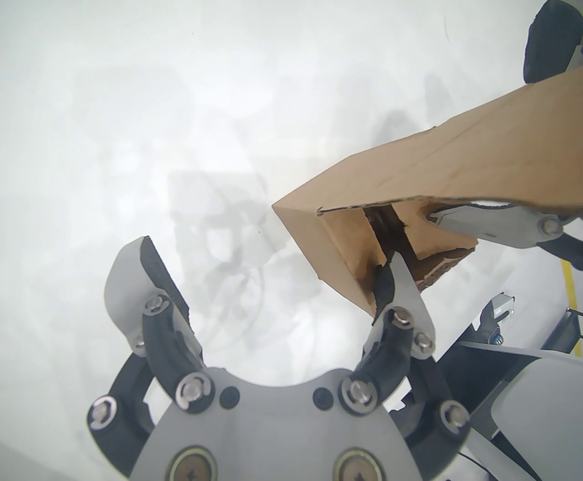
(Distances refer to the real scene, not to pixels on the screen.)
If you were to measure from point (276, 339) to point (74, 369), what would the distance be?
0.528 ft

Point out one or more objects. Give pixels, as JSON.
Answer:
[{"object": "carton", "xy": [410, 181]}]

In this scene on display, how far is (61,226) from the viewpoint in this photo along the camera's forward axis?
0.136 m

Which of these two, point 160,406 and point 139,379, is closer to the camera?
point 139,379

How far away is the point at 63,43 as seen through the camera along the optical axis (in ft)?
0.378

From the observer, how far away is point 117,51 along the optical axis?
12.5 cm

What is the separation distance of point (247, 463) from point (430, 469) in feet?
0.158

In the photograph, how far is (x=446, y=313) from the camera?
25.3 cm

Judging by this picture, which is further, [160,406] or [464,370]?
[464,370]

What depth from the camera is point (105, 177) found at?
0.138 m

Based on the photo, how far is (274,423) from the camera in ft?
0.173

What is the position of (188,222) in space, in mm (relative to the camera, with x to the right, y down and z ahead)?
(-65, -16, 157)

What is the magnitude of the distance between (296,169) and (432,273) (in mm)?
116

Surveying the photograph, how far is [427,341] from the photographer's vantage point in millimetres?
78

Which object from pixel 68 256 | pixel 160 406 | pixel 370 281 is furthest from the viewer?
pixel 160 406

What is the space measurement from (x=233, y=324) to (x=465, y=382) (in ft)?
2.255

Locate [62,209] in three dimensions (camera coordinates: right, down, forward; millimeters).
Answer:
(-142, -23, 134)

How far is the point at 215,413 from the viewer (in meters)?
0.054
